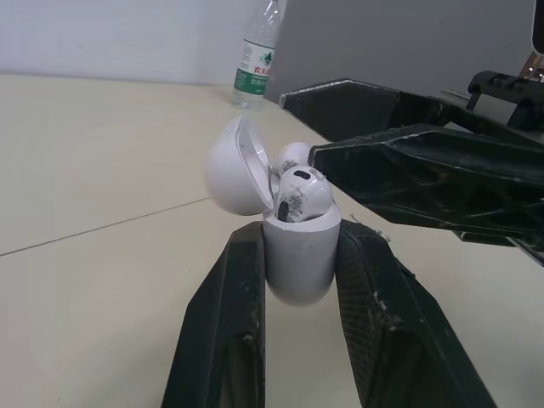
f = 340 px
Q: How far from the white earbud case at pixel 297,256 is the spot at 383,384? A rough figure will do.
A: ~3 cm.
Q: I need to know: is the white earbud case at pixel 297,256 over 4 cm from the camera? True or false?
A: True.
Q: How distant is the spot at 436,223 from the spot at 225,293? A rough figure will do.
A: ~6 cm.
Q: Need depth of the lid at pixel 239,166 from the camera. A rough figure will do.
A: ~8 cm.
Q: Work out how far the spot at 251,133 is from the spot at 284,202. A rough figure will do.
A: ~2 cm.
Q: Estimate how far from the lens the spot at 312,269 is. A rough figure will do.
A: ~8 cm.
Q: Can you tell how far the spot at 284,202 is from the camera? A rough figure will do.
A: ~8 cm.
